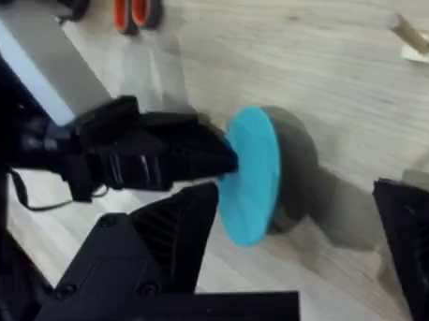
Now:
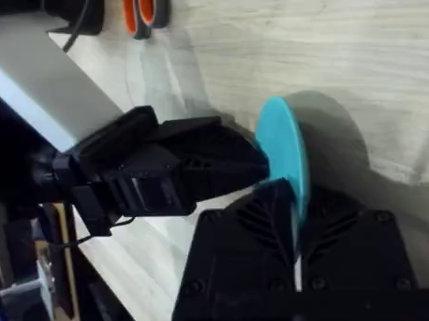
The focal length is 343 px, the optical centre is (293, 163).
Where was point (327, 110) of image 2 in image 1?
[288, 121]
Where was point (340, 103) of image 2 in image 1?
[298, 117]
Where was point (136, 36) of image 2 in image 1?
[124, 31]
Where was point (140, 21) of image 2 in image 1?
[131, 19]
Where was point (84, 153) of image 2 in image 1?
[85, 127]
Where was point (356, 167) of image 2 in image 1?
[305, 166]
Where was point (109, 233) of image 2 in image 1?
[89, 200]
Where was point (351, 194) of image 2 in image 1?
[299, 186]
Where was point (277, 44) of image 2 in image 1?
[255, 64]
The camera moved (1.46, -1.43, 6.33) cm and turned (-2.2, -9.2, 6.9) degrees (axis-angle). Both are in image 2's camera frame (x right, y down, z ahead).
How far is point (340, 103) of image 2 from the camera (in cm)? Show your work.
Match in image 1: (298, 117)
Lens distortion: small
Corrected for the turn = (298, 117) rotated by (2.2, 9.2, -6.9) degrees = (347, 99)
Disparity in x = 347 − 340 = 7 px, too small to triangulate
Estimated depth ≈ 21.0 cm
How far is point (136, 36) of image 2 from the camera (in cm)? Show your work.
Match in image 1: (124, 31)
Lens distortion: small
Corrected for the turn = (124, 31) rotated by (2.2, 9.2, -6.9) degrees = (172, 42)
Disparity in x = 172 − 136 = 36 px
Pixels from centre = 172 − 293 = -121 px
Depth = (focal length × move right − pixels from centre × move ahead) / disparity = (343 × 1.46 − (-121) × 6.33) / 36 = (500.78 − (-765.93)) / 36 = 1266.71 / 36 = 35.2 cm
